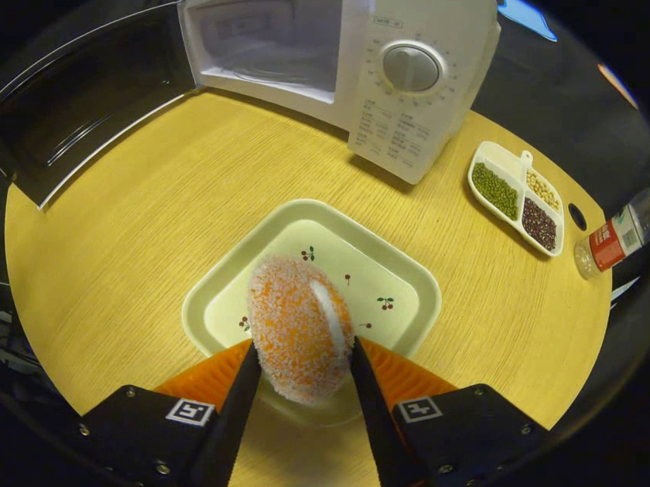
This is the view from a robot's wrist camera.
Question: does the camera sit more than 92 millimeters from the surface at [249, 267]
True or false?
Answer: true

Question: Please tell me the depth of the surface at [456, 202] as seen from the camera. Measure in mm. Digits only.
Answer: 228

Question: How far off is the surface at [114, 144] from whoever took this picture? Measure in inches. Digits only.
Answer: 9.5

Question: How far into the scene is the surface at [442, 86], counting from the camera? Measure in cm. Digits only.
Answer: 11.3

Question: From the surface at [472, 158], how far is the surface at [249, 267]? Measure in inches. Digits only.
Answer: 12.2

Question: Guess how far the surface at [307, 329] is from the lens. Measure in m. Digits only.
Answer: 0.116

